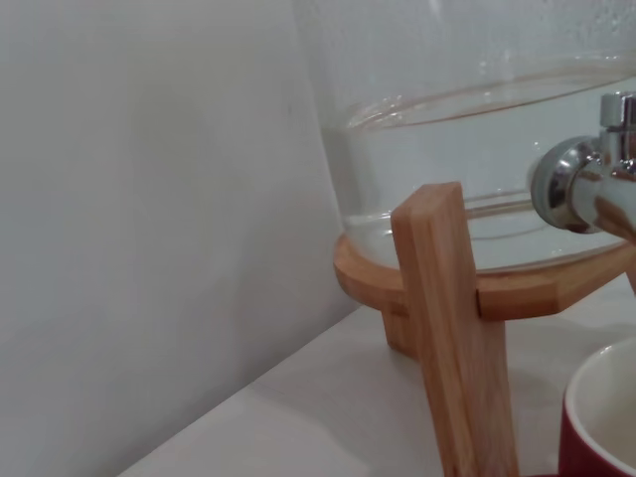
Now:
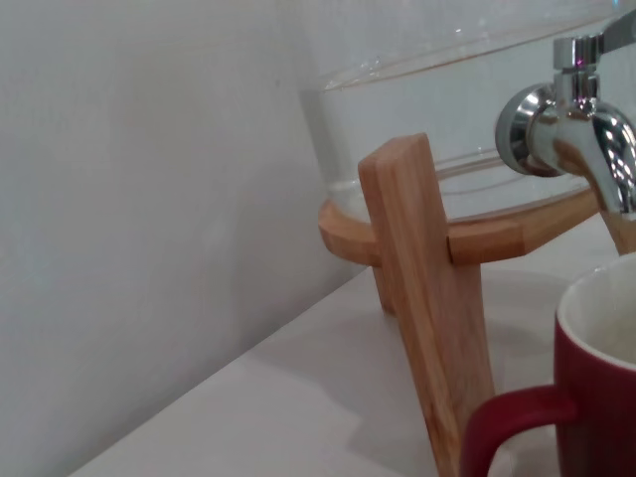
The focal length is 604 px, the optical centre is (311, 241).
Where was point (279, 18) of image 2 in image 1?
[295, 45]
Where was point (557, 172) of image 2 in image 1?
[594, 229]
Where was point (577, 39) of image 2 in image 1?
[627, 97]
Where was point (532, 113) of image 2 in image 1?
[572, 168]
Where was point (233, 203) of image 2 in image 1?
[240, 231]
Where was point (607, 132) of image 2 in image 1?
out of view
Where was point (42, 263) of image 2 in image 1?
[43, 292]
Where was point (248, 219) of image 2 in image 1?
[255, 248]
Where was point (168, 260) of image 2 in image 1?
[172, 290]
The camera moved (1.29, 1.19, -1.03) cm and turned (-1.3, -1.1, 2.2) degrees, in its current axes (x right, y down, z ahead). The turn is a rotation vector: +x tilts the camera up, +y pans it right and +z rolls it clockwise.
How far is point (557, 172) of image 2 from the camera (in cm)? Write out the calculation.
In image 1: (594, 229)
Lens distortion: small
With the camera's turn undone = (594, 229) rotated by (1.3, 1.1, -2.2) degrees = (608, 204)
Disparity in x = 608 - 557 = 51 px
Pixels from centre = 608 - 311 = 297 px
Depth = (focal length * move right - pixels from centre * move ahead) / disparity = (604 * 1.29 - 297 * (-1.03)) / 51 = (779.16 - (-305.91)) / 51 = 1085.07 / 51 = 21.3 cm
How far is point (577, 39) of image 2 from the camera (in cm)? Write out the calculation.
In image 1: (627, 97)
Lens distortion: small
With the camera's turn undone = (627, 97) rotated by (1.3, 1.1, -2.2) degrees = (638, 68)
Disparity in x = 638 - 577 = 61 px
Pixels from centre = 638 - 311 = 327 px
Depth = (focal length * move right - pixels from centre * move ahead) / disparity = (604 * 1.29 - 327 * (-1.03)) / 61 = (779.16 - (-336.81)) / 61 = 1115.97 / 61 = 18.3 cm
